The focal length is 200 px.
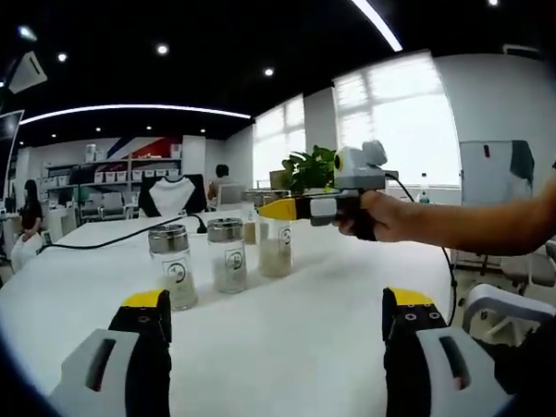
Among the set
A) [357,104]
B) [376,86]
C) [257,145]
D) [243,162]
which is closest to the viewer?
[376,86]

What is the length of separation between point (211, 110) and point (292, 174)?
3.287 meters

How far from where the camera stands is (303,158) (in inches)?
39.75

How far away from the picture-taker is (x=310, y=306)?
0.186 m

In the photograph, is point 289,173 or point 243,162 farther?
point 243,162

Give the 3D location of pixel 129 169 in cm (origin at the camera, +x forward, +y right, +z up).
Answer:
(356.1, -354.2, 91.5)

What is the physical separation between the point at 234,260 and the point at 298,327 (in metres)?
0.105

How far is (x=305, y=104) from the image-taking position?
3.013m

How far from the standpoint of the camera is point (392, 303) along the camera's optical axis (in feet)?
0.268

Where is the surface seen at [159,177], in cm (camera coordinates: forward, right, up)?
(110.4, -78.3, 20.6)

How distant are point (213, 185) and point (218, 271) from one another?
9.168 ft

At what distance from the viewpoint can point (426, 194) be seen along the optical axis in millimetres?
860

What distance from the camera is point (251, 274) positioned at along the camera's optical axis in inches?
10.88

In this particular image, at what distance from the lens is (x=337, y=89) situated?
8.141 ft

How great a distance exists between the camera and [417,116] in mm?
1666

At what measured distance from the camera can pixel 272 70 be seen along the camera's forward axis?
2605 mm

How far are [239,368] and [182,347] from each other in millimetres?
52

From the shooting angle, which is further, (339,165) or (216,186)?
(216,186)

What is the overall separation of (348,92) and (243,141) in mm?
3016

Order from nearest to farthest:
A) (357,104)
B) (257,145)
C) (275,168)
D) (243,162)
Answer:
(357,104) → (275,168) → (257,145) → (243,162)

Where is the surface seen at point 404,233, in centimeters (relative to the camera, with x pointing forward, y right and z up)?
(22.8, 17.6, -3.5)

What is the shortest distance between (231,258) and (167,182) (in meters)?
1.139

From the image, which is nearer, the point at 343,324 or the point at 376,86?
the point at 343,324
